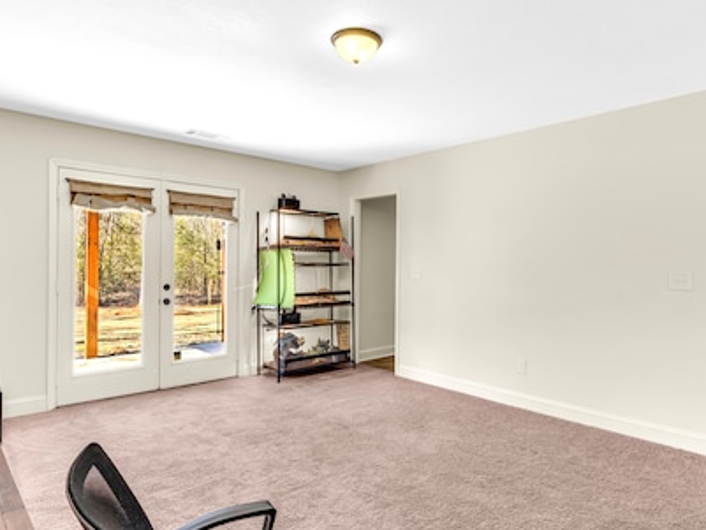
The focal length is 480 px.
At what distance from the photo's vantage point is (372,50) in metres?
2.49

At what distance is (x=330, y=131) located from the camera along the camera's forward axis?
14.0ft

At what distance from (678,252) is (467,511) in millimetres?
2292

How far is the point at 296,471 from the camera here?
2930mm

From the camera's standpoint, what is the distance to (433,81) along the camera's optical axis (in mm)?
3103

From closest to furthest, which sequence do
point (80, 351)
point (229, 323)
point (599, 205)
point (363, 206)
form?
point (599, 205) → point (80, 351) → point (229, 323) → point (363, 206)

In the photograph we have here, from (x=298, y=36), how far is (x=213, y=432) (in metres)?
2.74

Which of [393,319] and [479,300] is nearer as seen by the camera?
[479,300]

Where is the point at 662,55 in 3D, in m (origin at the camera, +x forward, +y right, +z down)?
(2.63, 1.74, -1.17)

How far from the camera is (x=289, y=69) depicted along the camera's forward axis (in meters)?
2.97

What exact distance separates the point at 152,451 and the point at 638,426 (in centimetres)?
339

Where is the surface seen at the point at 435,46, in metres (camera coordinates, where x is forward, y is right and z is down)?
(2.61, 0.46, -1.18)

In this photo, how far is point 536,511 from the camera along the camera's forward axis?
2.39m

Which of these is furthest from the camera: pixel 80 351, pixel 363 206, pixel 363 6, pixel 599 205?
pixel 363 206

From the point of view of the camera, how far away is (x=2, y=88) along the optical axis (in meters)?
3.45

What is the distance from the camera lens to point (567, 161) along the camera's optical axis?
3854 mm

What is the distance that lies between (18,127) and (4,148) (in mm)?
204

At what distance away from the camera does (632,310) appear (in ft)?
11.4

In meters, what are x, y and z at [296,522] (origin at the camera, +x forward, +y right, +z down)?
(2.36, -0.27, 1.25)

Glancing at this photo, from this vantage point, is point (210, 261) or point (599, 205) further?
point (210, 261)

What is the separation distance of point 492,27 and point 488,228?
2298 millimetres

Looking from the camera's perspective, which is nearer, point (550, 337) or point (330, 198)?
point (550, 337)

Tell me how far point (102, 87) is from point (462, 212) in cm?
313
